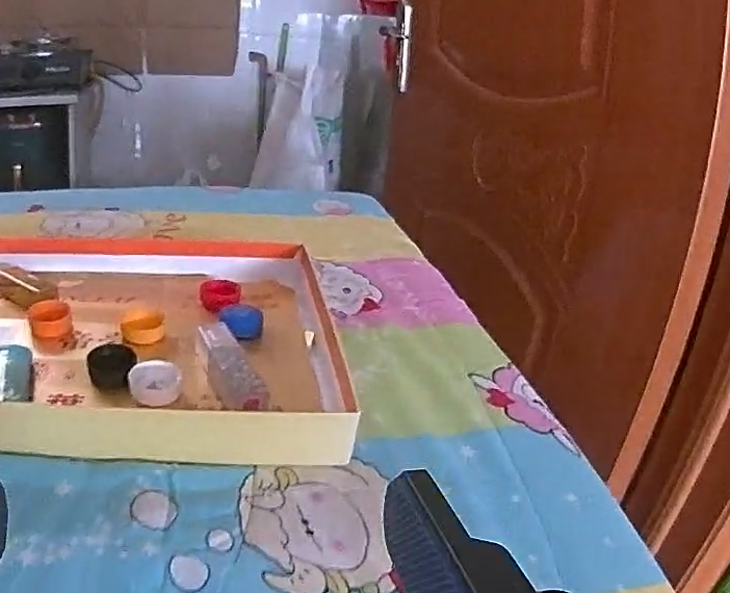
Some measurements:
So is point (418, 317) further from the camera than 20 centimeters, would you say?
yes
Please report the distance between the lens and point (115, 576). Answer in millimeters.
230 millimeters
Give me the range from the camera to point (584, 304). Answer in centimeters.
74.6 centimeters
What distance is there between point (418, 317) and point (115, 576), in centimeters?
31.2 centimeters
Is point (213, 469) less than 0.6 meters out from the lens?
yes
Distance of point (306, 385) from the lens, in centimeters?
38.5 centimeters
